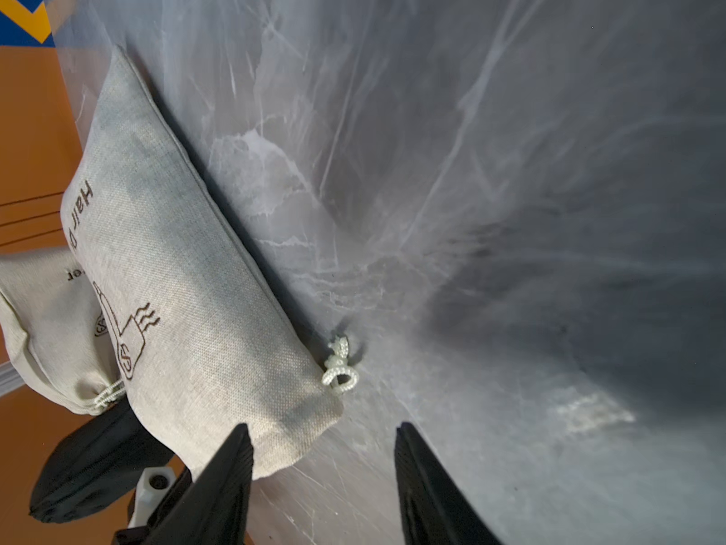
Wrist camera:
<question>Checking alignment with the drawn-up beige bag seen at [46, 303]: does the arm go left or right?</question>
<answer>left</answer>
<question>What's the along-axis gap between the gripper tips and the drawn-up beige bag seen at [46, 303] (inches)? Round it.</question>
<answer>about 10 inches</answer>
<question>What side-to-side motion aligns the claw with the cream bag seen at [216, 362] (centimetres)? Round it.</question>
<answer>5 centimetres left</answer>
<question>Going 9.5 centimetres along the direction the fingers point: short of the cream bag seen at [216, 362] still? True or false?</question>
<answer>false</answer>
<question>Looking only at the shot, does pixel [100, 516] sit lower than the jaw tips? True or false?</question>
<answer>true</answer>
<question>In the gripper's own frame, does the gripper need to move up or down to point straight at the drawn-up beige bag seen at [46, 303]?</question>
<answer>down</answer>
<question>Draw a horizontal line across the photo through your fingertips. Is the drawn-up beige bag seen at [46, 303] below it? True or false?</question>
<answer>false</answer>
